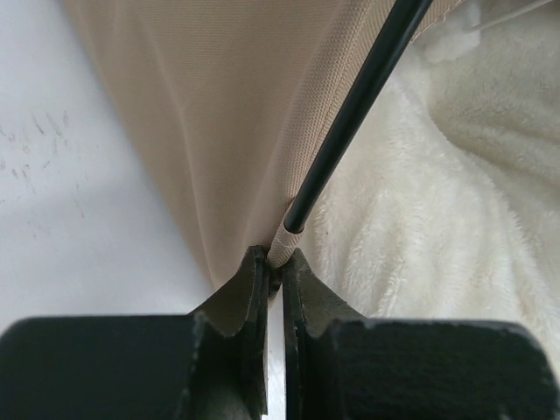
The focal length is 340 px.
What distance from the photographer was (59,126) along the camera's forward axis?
268 mm

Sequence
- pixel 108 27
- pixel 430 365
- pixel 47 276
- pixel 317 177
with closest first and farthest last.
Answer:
pixel 430 365 → pixel 317 177 → pixel 108 27 → pixel 47 276

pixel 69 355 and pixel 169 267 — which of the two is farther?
pixel 169 267

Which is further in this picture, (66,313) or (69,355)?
(66,313)

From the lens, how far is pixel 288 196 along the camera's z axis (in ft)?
0.373

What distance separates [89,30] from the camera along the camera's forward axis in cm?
25.7

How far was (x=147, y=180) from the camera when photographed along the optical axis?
283 mm

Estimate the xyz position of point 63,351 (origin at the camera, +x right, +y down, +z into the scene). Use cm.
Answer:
(-2.0, 1.2, 3.1)

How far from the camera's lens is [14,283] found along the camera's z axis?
0.251m

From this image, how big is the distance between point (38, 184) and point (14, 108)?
2.39 inches

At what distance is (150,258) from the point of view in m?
0.278

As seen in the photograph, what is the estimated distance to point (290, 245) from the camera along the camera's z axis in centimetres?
11.4

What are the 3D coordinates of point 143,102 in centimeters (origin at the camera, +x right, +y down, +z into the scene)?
(-9.3, -7.6, 23.0)

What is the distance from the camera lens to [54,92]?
0.269 meters

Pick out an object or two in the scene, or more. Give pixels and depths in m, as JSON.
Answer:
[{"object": "black pole", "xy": [359, 105], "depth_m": 0.081}]

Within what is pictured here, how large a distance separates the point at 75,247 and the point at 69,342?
272mm

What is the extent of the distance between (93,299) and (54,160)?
11.3cm

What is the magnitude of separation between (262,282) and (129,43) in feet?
0.630
